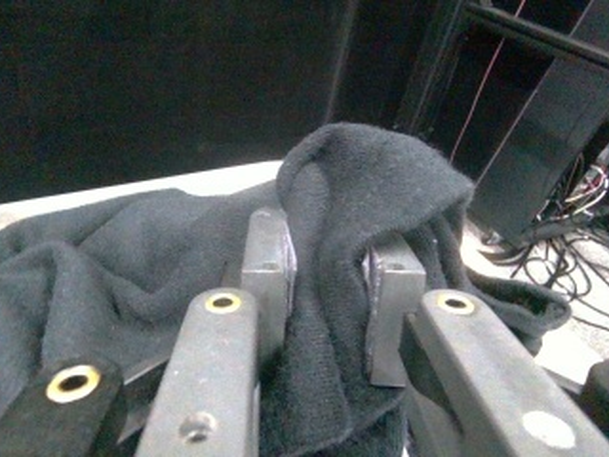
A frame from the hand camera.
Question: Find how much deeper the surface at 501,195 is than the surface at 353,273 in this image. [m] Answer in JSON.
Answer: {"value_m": 1.21}

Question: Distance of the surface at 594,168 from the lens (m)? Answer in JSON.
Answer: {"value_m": 1.48}

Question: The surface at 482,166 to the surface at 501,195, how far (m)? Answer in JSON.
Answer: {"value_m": 0.14}

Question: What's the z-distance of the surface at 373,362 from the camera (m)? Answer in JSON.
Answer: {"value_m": 0.08}

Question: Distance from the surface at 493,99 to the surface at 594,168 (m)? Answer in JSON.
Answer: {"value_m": 0.62}

